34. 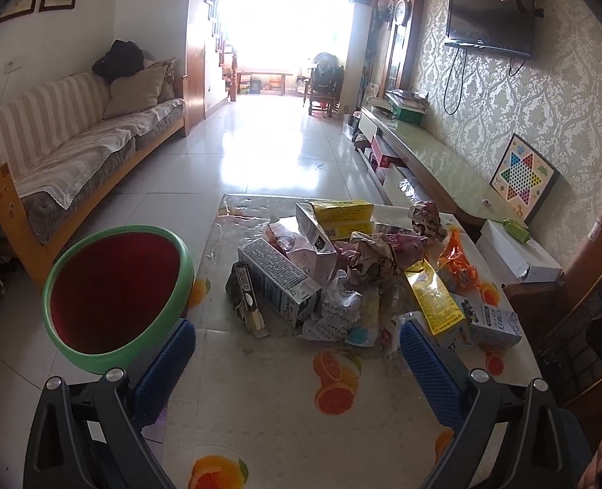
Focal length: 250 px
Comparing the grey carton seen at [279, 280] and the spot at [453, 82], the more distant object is the spot at [453, 82].
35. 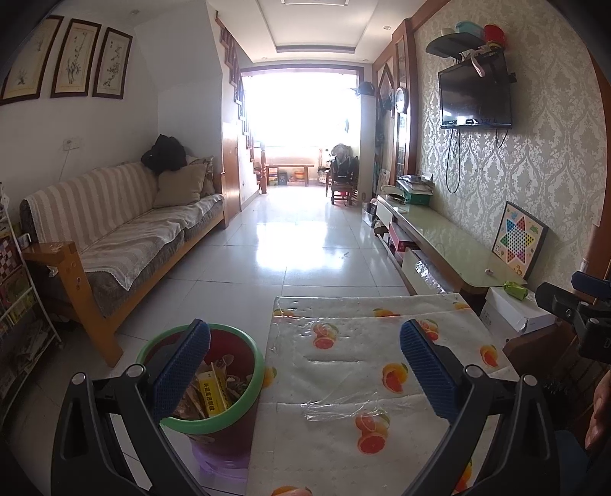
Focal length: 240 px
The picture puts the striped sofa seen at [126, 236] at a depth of 1.14 metres.
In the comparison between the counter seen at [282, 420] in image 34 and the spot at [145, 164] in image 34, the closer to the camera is the counter seen at [282, 420] in image 34.
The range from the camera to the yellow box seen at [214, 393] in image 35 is 0.35 metres.
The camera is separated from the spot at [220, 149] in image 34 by 1.82 metres.
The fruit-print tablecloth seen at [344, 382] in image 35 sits 0.37 metres from the camera.
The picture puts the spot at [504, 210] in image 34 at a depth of 0.75 metres.
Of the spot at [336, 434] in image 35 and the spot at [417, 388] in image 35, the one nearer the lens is the spot at [336, 434] in image 35.
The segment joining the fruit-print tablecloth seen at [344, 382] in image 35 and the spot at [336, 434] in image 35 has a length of 0.10 metres.
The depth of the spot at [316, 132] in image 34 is 2.38 metres.
